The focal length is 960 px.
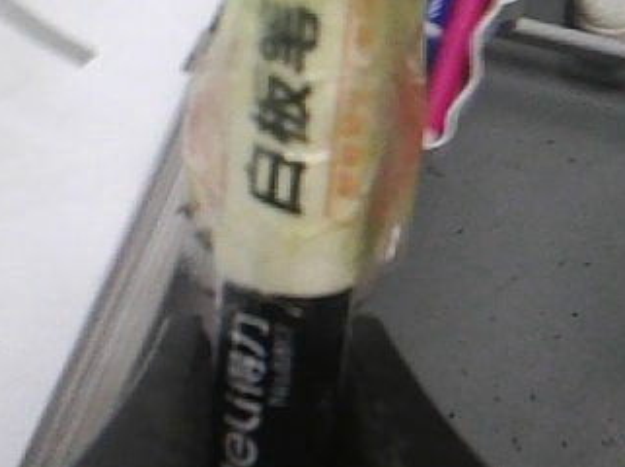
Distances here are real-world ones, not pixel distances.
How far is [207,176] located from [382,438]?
0.030 meters

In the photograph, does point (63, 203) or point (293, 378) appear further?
point (63, 203)

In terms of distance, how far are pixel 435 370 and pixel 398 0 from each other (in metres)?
1.012

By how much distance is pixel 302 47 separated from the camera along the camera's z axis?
0.274 feet

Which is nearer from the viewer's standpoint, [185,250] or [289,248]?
[289,248]

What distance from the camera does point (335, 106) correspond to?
0.086 meters

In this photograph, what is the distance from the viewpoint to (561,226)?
1096 millimetres

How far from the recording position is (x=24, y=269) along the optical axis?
0.249 m

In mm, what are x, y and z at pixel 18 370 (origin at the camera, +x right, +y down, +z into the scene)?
(-75, 35, 250)

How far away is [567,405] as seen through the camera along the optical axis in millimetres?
1046

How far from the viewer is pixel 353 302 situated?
9.9 centimetres

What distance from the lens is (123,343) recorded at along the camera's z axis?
0.870 ft

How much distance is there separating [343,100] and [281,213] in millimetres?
12

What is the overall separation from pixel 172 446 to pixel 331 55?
0.037 meters

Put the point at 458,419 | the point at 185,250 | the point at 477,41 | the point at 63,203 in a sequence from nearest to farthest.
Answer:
the point at 63,203, the point at 185,250, the point at 477,41, the point at 458,419

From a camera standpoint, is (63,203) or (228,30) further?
(63,203)

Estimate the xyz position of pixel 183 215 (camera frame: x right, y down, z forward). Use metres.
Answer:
(-0.036, -0.005, 0.272)

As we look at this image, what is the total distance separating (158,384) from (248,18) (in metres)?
0.037

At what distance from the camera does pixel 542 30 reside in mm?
1066

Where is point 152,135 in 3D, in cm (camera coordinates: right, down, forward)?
(-4.5, -2.7, 26.7)

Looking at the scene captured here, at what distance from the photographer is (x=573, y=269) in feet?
3.551

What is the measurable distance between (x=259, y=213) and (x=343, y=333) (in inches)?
0.61

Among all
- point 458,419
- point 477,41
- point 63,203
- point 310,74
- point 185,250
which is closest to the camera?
point 310,74
